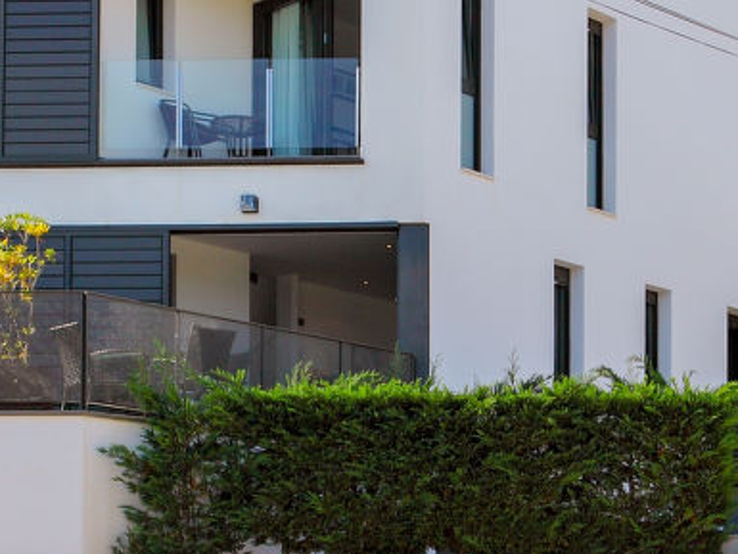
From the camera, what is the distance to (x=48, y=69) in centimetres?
2020

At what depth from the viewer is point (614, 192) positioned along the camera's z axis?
22808mm

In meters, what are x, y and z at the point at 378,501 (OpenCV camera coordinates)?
(0.09, 2.12, 16.02)

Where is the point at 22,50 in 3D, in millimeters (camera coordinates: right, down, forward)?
(-4144, -2702, 20229)

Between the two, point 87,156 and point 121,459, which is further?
point 87,156

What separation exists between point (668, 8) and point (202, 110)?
728 cm

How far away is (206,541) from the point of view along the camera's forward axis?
16.1m

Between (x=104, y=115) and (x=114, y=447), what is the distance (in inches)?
220

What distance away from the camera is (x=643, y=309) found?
22899 millimetres

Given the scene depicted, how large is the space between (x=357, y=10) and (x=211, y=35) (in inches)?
75.6

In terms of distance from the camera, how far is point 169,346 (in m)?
16.9

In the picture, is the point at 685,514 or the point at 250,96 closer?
the point at 685,514

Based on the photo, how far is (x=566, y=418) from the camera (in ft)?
53.1

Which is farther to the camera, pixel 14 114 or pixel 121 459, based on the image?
pixel 14 114

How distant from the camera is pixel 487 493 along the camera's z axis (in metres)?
16.1

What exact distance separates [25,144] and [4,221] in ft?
6.63

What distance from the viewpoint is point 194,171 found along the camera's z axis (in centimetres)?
2022

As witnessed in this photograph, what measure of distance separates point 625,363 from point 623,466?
21.2 feet

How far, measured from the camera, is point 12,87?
20200mm

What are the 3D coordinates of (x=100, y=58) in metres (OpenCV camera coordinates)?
(-3.21, -2.62, 20.31)

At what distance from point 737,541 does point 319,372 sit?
4845mm
